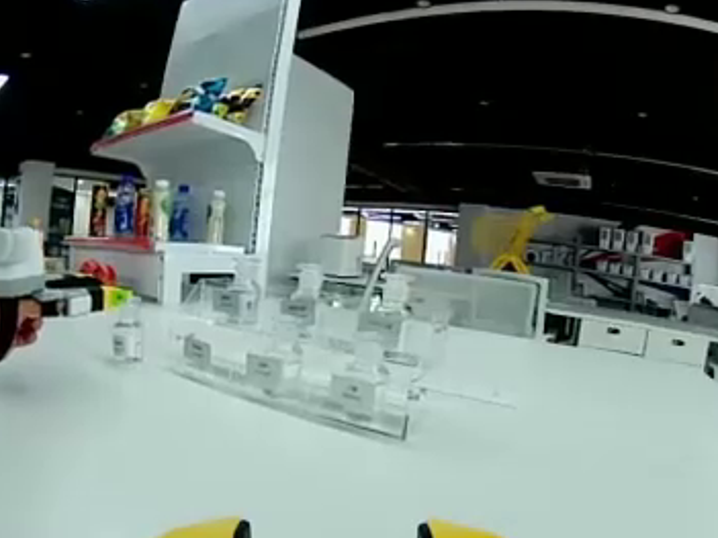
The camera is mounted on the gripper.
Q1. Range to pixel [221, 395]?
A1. That's 46.4 cm.

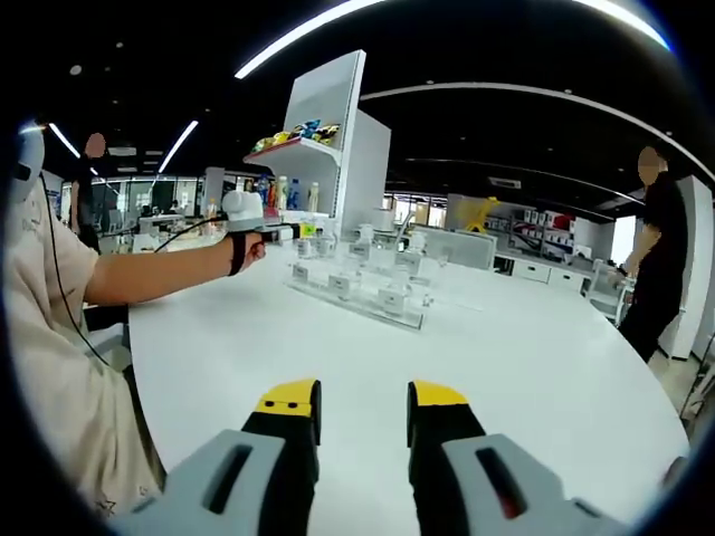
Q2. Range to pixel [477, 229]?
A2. That's 246.5 cm.

